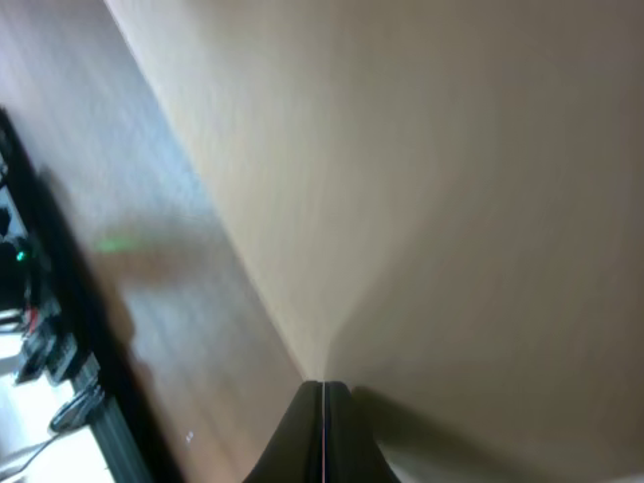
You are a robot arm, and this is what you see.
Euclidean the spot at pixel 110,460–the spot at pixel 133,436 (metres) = 0.043
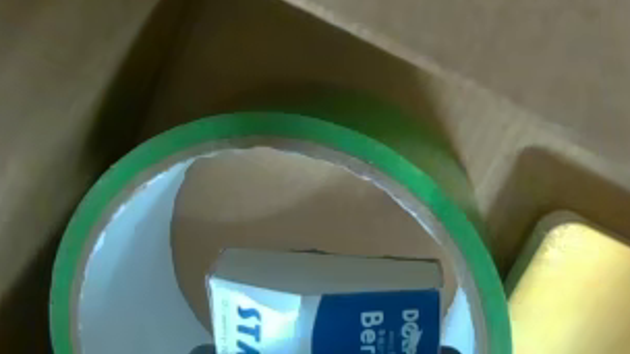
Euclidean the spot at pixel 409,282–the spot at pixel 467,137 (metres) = 0.086
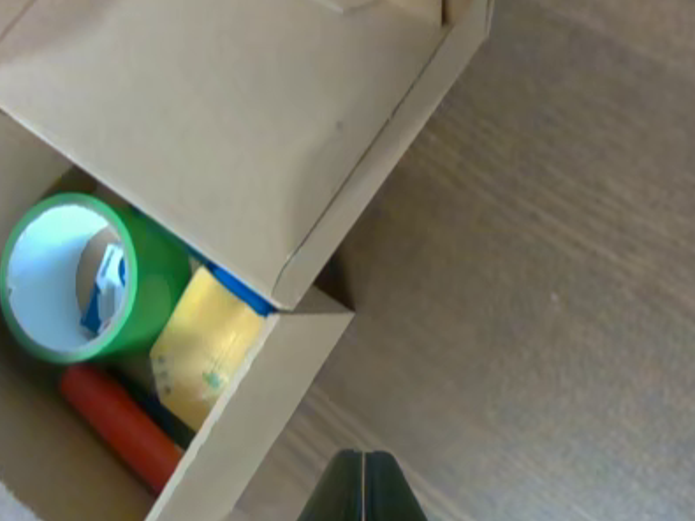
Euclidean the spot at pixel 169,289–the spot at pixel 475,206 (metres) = 0.171
